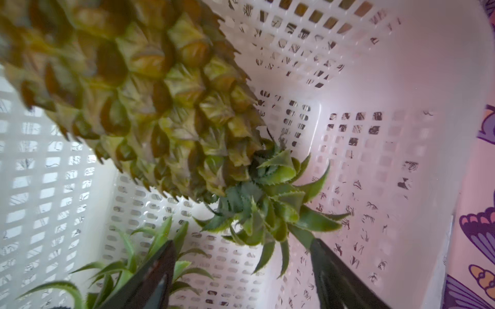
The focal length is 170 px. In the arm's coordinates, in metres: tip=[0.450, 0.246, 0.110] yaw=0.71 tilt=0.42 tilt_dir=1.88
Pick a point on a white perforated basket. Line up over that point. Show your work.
White perforated basket: pixel (374, 80)
Spot straight below the gripper: (239, 233)
Offset right in the picture ~ 0.103 m
Offset up in the picture ~ 0.099 m
Picture right, in the arm's axes = (cos(yaw), sin(yaw)) = (cos(0.71), sin(0.71)) = (0.758, 0.652)
Picture up, in the arm's axes = (-sin(yaw), cos(yaw)) = (-0.652, 0.758)
Move = offset right * picture right + offset up * picture up = 0.103 * (0.758, 0.652) + 0.099 * (-0.652, 0.758) = (0.014, 0.142) m
Goal = tip + move = (0.450, 0.246) + (0.014, 0.142) = (0.464, 0.388) m
Length of the move = sqrt(0.014**2 + 0.142**2) = 0.143 m
Lined up before the move (within 0.02 m)? 0.143 >= 0.02, so no
